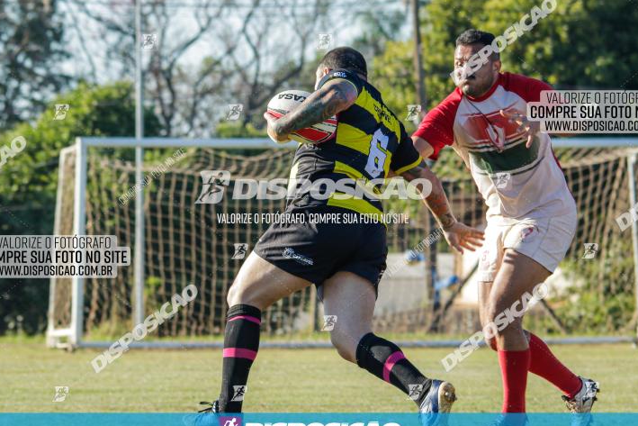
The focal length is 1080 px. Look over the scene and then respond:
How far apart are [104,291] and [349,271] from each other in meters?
11.1

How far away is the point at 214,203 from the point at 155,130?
6.79m

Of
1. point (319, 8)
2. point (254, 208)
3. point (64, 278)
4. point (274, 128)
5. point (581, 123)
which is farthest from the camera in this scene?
point (319, 8)

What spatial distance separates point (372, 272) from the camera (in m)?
5.34

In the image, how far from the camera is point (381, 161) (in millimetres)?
5458

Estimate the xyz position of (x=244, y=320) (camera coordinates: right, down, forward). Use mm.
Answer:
(-362, 518, 5244)

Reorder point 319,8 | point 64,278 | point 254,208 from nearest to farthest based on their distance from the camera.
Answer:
point 64,278 < point 254,208 < point 319,8

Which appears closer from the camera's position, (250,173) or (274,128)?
(274,128)

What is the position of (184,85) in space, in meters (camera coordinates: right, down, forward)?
(-3.47, -3.28, 27.79)

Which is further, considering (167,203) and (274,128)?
(167,203)

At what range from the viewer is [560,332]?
17513mm

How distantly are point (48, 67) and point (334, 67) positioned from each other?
2516cm

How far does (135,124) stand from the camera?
852 inches

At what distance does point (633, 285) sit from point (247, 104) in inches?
480

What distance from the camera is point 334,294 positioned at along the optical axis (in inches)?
208

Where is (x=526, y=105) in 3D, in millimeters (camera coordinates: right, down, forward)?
(1108, -571, 5760)

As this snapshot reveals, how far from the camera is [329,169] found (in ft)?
17.3

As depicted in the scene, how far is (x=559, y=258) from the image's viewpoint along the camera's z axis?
575cm

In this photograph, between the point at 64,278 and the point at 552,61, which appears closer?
the point at 64,278

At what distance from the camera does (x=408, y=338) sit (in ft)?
51.0

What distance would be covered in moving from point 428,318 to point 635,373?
252 inches

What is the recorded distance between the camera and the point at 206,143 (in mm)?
14172

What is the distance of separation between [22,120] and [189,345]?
54.3 feet
